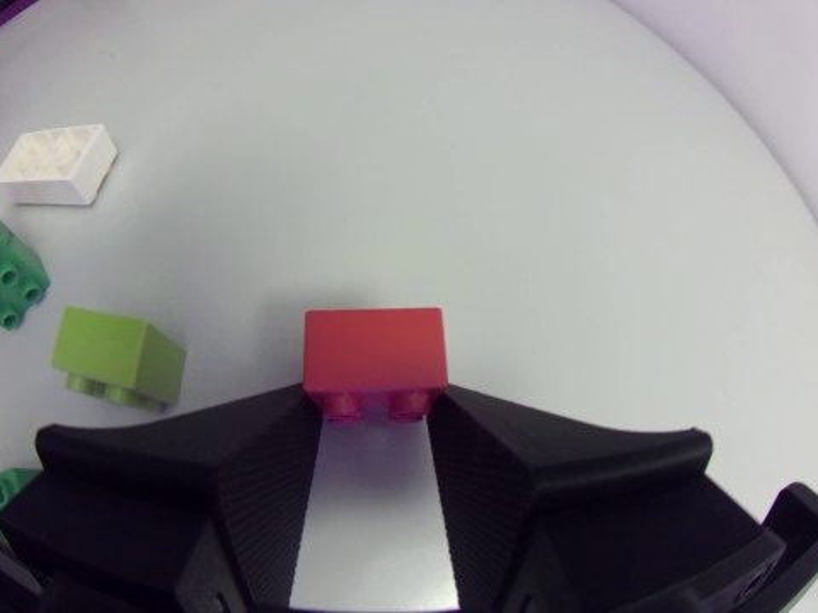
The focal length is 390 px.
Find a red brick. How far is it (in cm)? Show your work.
Location: (375, 353)
Edges: (303, 367), (445, 363)
Span in pixels = √((445 − 303)² + (367 − 363)²) = 142 px
True span ≈ 3.4 cm
Distance from the camera = focal length × true span ÷ span in pixels = 390 × 3.4 ÷ 142 = 9.3 cm
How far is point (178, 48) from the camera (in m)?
0.186
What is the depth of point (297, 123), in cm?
16.4
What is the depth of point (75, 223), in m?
0.131
